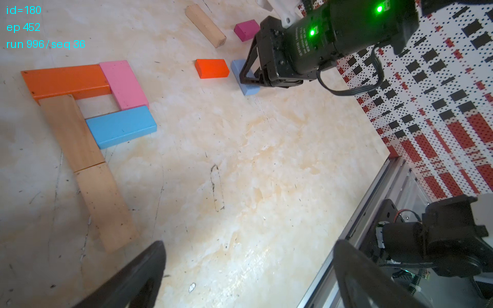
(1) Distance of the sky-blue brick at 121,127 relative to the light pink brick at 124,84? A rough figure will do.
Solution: 5 cm
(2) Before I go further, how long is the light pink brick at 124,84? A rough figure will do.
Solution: 6 cm
